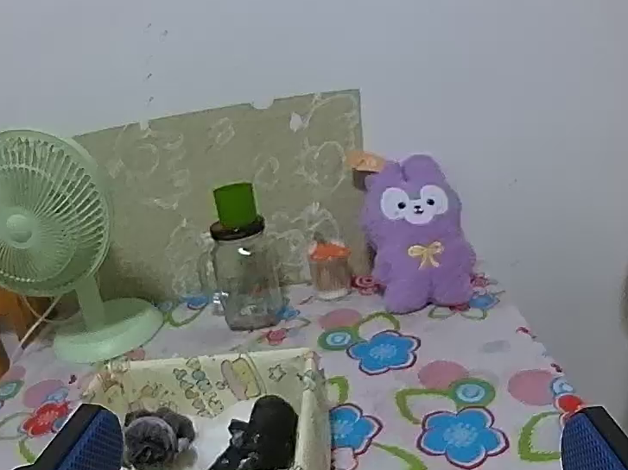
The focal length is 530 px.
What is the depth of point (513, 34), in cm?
70.8
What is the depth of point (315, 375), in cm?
41.0
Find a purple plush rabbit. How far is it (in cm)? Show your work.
Pixel: (409, 218)
Opposite edges: (375, 248), (459, 224)
Size in pixels = sqrt((459 - 375)^2 + (248 - 224)^2) = 87 px
Physical size ≈ 11.7 cm
Depth = focal length * physical size / size in pixels = 530 * 11.7 / 87 = 71.3 cm
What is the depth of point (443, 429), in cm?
45.7
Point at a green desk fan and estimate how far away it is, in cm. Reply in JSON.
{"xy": [30, 203], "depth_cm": 53.1}
